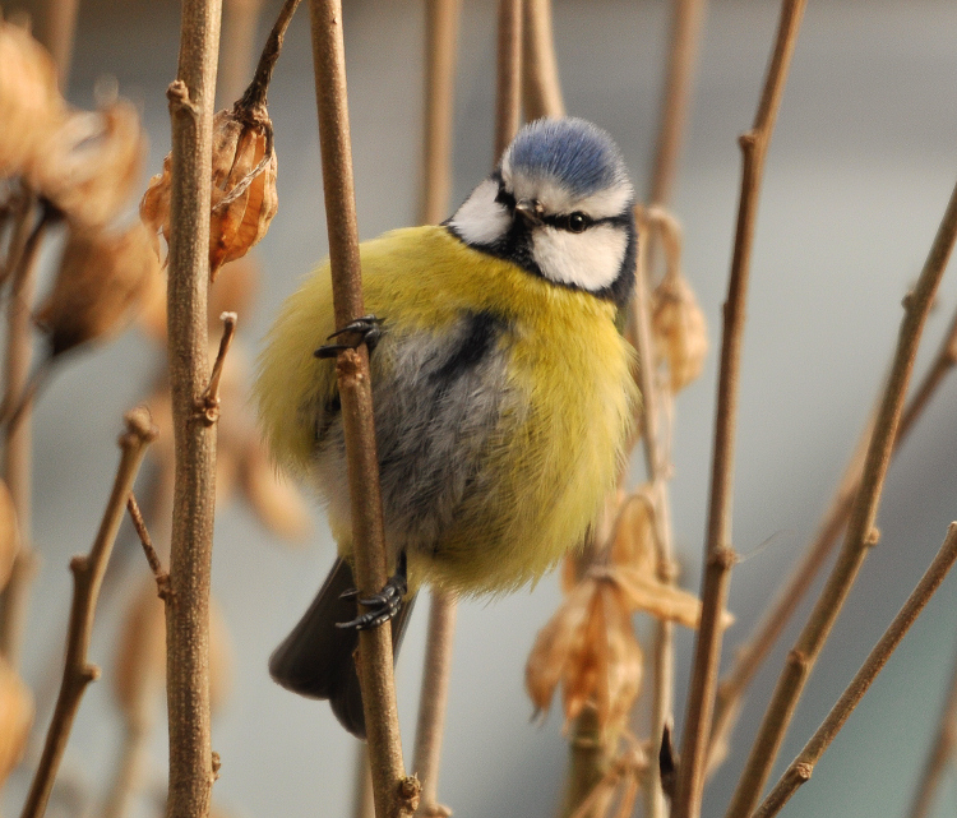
What's the distance to the bird at (x=463, y=393) from the camera position?
=> Approx. 29.2 cm.
Please report the distance between the lens and the dried seed pod at (x=229, y=186).
=> Approx. 23.4 cm.
Find the real distance, not the image one, between the point at (x=179, y=306) and the dried seed pod at (x=229, y=186).
=> Approx. 3.2 cm.
What distance separates the point at (x=197, y=146) from the bird at (x=463, y=393)?
=> Approx. 9.5 cm.
